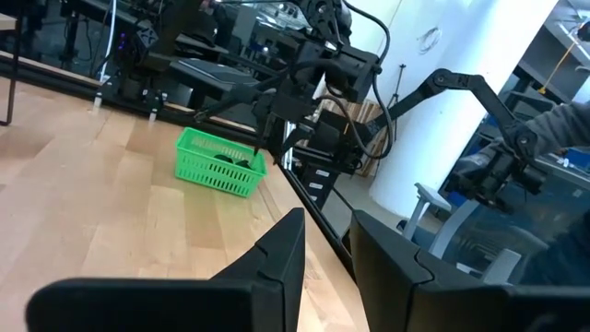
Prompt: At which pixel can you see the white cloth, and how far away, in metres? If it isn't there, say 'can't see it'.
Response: can't see it

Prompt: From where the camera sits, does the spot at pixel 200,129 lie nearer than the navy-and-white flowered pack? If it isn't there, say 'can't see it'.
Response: can't see it

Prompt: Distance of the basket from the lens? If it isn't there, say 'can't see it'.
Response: 0.498 m

